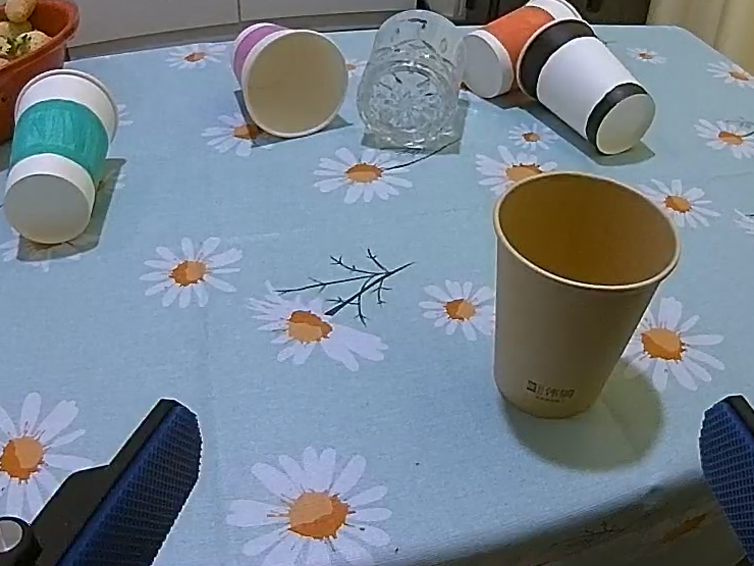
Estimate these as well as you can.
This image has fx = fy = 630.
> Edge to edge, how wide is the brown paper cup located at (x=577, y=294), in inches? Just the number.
2.3
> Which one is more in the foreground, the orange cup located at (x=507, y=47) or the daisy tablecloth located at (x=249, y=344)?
daisy tablecloth
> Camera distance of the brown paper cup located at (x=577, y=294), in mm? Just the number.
206
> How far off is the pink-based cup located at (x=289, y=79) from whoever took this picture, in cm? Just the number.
40.4
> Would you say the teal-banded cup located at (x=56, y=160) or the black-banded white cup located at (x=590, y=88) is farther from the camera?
black-banded white cup
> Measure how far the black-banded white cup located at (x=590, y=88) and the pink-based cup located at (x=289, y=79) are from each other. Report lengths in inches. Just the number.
8.1
